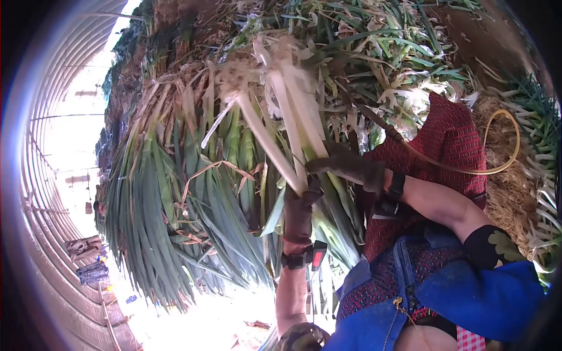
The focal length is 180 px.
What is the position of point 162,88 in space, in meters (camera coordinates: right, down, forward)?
(-0.523, -0.364, 0.503)

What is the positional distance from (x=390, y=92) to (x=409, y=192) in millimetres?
494

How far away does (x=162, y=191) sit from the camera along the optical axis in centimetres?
49.9

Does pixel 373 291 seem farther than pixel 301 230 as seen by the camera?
No

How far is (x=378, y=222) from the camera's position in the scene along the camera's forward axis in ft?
1.289

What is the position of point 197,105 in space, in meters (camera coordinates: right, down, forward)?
(-0.361, -0.278, 0.563)

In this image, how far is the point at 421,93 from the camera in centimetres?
55.5

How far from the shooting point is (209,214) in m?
0.534

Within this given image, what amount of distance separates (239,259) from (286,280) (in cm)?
31.9

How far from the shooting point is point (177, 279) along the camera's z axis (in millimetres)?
450

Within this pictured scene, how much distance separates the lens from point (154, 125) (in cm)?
48.2

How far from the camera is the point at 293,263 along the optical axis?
337 millimetres

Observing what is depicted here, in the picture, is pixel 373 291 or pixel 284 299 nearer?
pixel 373 291

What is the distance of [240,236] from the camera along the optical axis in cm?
53.9

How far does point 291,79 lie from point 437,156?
14.12 inches

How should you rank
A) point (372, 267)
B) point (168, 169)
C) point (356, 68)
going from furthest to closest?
point (356, 68) > point (168, 169) > point (372, 267)

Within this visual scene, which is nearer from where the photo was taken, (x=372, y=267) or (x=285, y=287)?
(x=372, y=267)

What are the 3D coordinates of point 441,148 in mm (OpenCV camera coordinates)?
(325, -71, 294)

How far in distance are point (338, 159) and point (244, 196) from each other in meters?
0.341

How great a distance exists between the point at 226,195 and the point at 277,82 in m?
0.375

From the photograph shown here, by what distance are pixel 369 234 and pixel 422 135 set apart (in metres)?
0.323

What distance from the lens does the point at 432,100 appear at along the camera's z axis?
0.331 meters

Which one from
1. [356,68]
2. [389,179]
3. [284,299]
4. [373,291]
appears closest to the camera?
[373,291]
